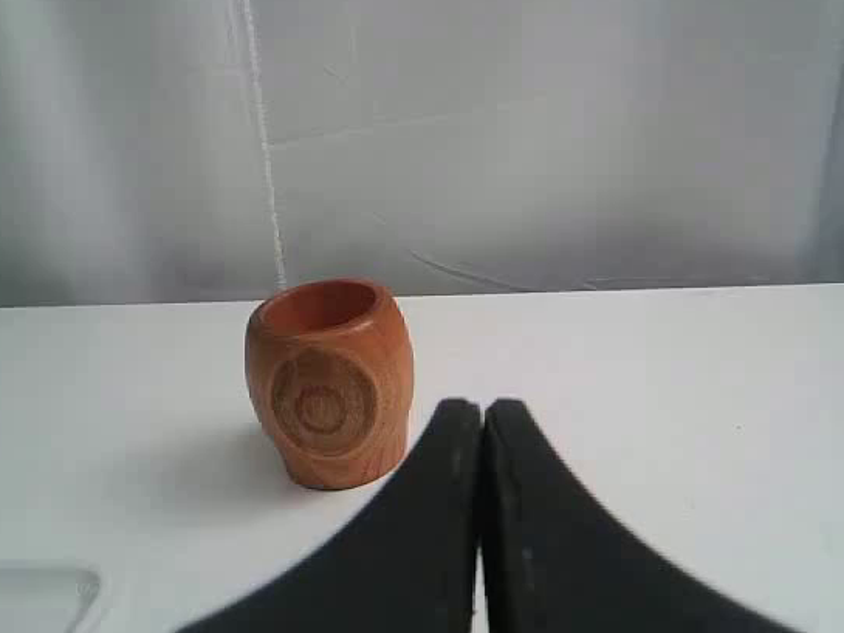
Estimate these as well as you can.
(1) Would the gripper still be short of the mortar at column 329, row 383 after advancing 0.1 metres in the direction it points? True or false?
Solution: True
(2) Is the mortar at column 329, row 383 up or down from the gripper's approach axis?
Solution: Down
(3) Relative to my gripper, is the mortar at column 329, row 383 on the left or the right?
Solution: Left
